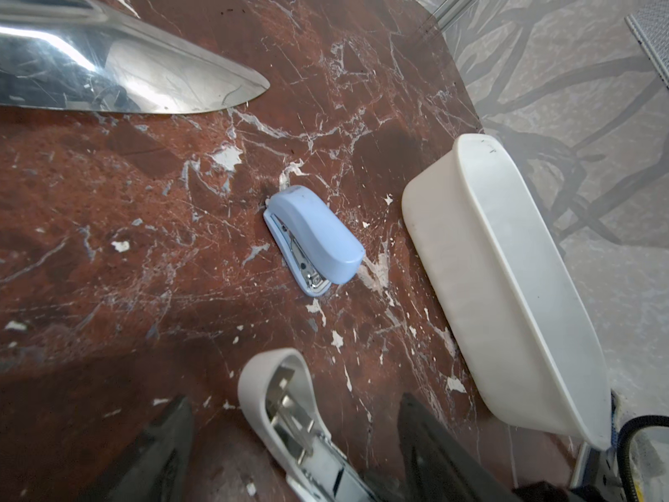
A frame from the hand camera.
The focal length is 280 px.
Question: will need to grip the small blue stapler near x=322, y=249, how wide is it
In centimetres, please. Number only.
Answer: 3.8

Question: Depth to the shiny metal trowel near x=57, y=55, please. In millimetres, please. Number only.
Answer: 115

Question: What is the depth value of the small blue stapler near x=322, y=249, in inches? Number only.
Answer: 5.8

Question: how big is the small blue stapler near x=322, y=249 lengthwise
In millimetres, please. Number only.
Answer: 57

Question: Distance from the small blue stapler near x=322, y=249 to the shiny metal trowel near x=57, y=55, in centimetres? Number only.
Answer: 13.8

